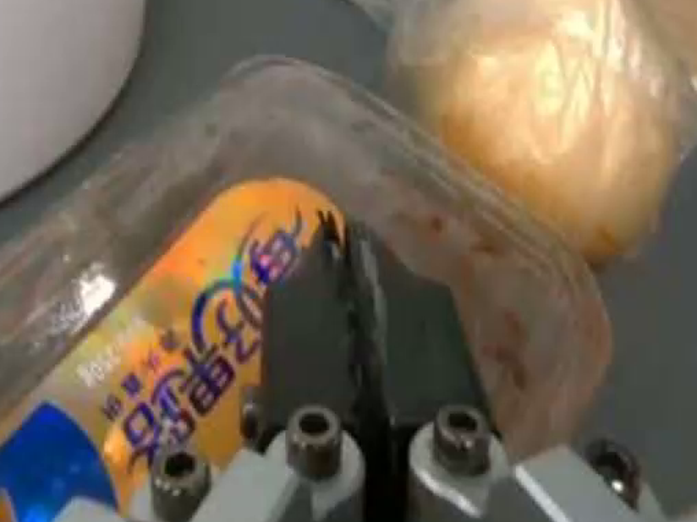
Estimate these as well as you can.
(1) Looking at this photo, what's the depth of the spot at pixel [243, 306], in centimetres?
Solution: Depth: 14.5cm.
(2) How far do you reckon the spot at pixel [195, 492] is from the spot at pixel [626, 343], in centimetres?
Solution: I get 14.4cm.
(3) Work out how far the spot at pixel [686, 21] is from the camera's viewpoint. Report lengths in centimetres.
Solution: Roughly 31.7cm from the viewpoint.
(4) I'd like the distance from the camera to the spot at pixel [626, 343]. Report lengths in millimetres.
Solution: Around 192mm.
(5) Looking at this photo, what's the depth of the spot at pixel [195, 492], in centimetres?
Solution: Looks like 8.6cm.
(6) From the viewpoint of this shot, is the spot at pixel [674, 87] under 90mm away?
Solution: no
